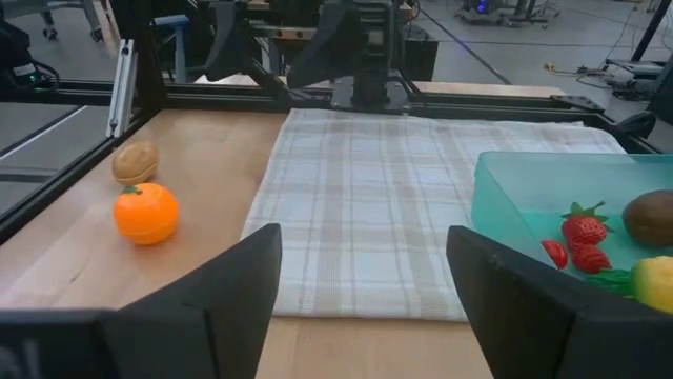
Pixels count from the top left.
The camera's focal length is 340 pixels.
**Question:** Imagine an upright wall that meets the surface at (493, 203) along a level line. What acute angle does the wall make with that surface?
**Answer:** 6°

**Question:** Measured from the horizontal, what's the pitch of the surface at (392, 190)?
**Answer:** 1°

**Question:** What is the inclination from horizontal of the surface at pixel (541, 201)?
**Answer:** 86°

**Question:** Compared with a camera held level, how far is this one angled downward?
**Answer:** 37°

